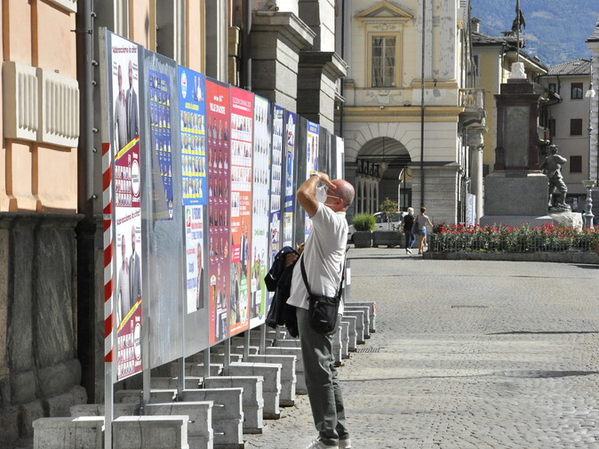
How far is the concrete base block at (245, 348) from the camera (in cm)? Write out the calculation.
Edge pixels: (231, 340), (257, 352)
Actual size ~ 25.8 cm
Size in the image = sqrt((257 - 231)**2 + (352 - 340)**2) = 29 px
Focal length ~ 1230 px
Depth = focal length * actual size / size in the image = 1230 * 25.8 / 29 = 1094.3 cm
